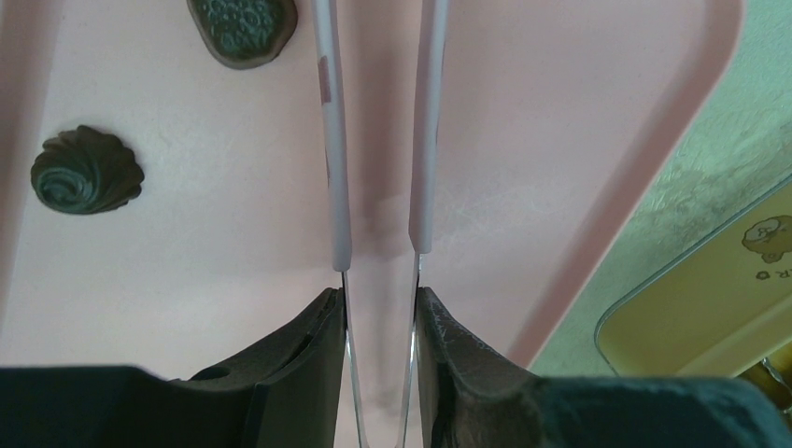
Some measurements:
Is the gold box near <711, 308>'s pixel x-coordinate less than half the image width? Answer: no
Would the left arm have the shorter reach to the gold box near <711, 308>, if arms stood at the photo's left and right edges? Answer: no
